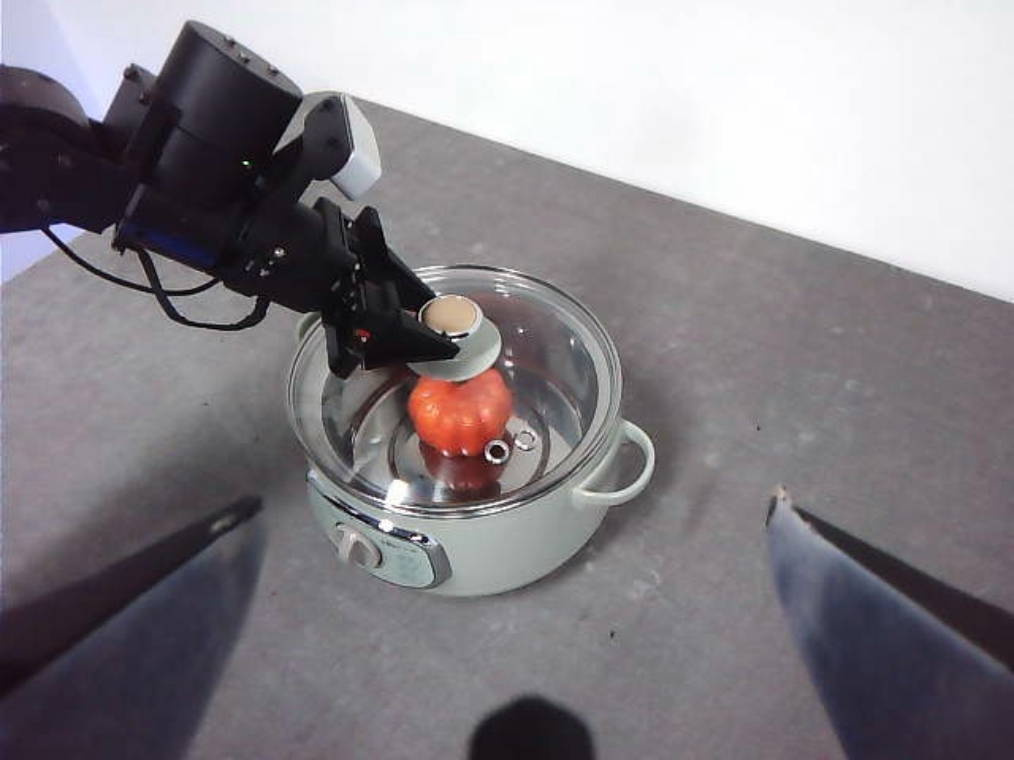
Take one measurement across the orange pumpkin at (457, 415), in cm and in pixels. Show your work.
Actual span ≈ 7.8 cm
Endpoints: (411, 421), (511, 409)
Span in pixels = sqrt((511 - 411)^2 + (421 - 409)^2) = 101 px
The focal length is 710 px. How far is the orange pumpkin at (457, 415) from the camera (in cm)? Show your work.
Depth = focal length * actual span / span in pixels = 710 * 7.8 / 101 = 54.8 cm
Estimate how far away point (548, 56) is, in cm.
84.5
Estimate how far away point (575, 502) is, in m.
0.480
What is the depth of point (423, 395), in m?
0.549
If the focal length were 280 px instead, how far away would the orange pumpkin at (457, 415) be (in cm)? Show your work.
Depth = focal length * actual span / span in pixels = 280 * 7.8 / 101 = 21.6 cm
